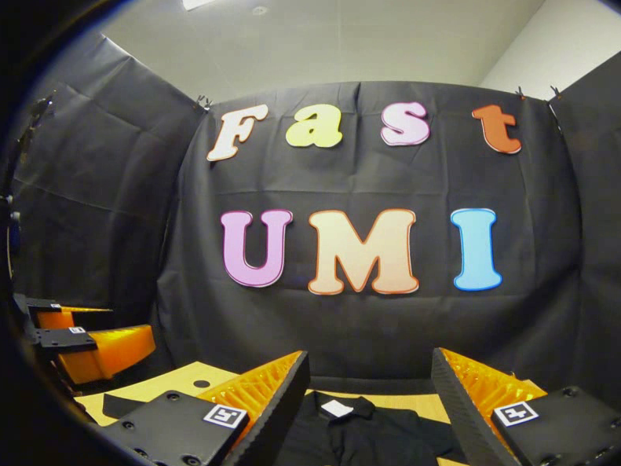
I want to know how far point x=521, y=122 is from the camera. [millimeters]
Looks like 775 millimeters.
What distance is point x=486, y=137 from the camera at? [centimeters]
Somewhere near 80.4 centimeters.
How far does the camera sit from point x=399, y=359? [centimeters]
73.6 centimeters.
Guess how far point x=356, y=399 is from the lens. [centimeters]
Point x=356, y=399 sits about 51.7 centimeters away.
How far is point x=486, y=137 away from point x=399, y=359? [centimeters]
My estimate is 102.6 centimeters.
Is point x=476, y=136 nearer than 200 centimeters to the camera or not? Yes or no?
Yes.
